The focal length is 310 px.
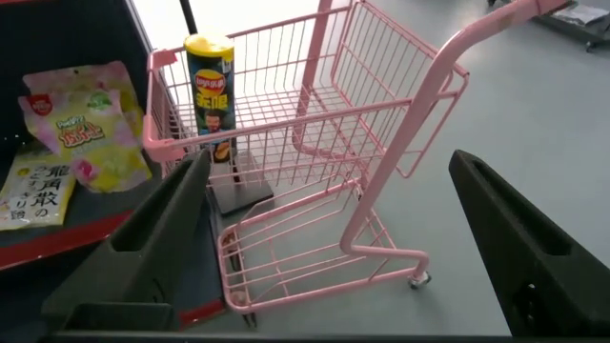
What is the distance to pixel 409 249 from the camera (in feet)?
3.729

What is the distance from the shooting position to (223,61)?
0.435 meters

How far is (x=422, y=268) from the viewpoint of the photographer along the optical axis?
0.924 meters

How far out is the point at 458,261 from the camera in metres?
1.108

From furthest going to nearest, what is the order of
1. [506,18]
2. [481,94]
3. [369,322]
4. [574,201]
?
[481,94], [574,201], [369,322], [506,18]

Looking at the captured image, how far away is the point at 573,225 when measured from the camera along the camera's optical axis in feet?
3.990

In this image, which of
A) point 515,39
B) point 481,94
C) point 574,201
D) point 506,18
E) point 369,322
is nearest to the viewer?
point 506,18

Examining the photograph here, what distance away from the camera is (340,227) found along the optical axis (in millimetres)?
1188

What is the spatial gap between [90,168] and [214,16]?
7.479 feet

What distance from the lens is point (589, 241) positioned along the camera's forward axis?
1168 millimetres

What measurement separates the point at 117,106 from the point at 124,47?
0.207 m

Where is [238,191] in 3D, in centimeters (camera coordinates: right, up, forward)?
(-24.5, -7.7, 122.2)

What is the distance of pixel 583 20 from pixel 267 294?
2.898 m

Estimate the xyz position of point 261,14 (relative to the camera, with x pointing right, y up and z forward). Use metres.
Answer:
(-0.323, 1.284, 2.537)

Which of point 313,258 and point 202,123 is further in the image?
point 313,258

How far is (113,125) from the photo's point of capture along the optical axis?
0.568 metres

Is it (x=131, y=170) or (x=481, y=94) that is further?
(x=481, y=94)

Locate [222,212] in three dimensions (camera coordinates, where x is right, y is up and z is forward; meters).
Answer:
(-0.293, -0.151, 1.162)

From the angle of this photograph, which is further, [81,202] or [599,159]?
[599,159]

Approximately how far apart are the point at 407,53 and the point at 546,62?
2.896 feet

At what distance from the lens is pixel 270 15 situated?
2537 mm

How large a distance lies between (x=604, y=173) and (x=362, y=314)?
130.8cm

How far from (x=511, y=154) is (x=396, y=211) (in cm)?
69.2
